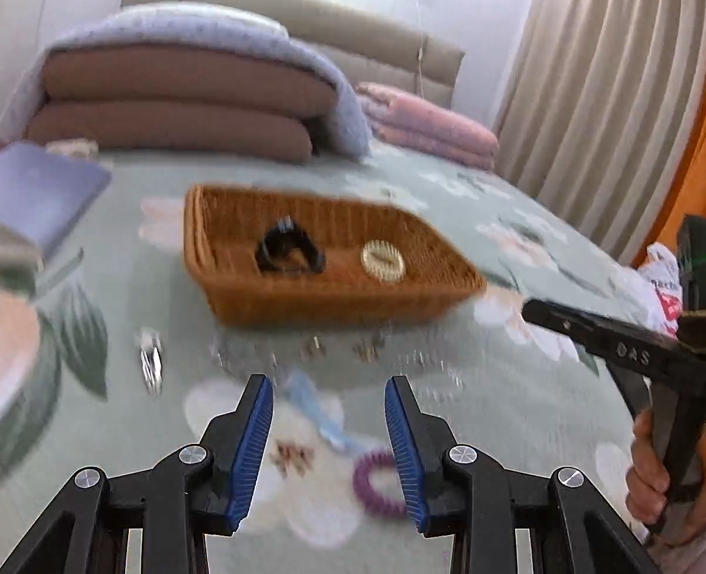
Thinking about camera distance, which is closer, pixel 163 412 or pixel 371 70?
pixel 163 412

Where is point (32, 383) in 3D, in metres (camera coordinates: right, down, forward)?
(-0.221, 0.067, 0.174)

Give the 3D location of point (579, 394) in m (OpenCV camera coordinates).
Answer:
(0.266, 0.124, 0.354)

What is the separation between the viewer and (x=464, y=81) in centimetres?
205.1

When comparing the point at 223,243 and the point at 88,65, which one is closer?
the point at 223,243

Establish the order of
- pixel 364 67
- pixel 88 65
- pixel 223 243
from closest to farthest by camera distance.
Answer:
pixel 223 243, pixel 88 65, pixel 364 67

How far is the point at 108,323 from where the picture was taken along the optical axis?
0.244 metres

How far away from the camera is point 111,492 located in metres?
0.061

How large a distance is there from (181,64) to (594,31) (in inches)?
85.26

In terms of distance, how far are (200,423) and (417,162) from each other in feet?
3.796

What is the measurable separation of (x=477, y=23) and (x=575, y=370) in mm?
2372

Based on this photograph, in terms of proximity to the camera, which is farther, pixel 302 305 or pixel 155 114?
pixel 155 114

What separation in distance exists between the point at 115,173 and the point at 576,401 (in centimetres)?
72.2

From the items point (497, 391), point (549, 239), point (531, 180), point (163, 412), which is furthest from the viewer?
point (531, 180)

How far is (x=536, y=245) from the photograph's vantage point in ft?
2.621

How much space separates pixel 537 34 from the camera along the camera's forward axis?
1710 millimetres

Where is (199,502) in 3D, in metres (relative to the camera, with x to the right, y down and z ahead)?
(-0.033, 0.047, 0.064)

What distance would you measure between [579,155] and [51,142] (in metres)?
2.193

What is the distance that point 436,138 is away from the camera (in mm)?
1425

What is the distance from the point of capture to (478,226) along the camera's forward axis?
2.494ft

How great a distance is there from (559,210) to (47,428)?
217.5 cm

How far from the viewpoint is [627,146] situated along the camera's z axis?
1351 millimetres

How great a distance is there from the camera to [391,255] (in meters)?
0.413
